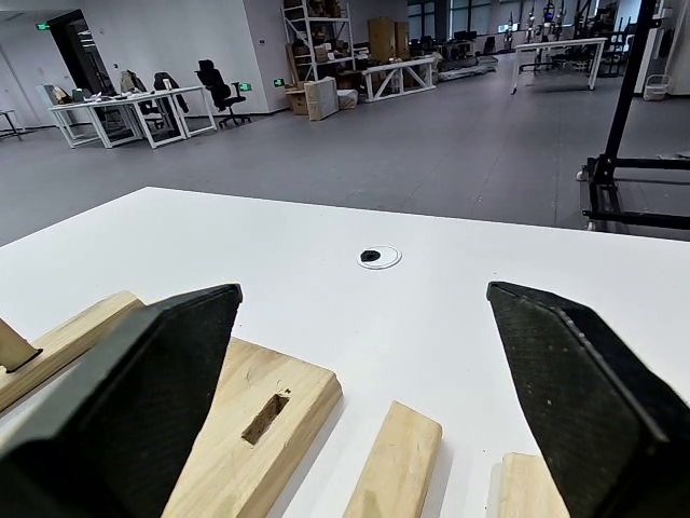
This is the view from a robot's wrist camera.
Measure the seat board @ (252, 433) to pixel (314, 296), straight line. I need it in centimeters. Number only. 17.2
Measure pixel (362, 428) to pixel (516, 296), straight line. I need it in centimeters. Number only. 18.6
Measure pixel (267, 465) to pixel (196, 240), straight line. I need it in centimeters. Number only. 43.4
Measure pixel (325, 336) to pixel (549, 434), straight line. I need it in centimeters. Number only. 25.8
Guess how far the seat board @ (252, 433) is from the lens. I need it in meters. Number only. 0.222
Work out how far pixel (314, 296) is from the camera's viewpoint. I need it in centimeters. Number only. 37.1
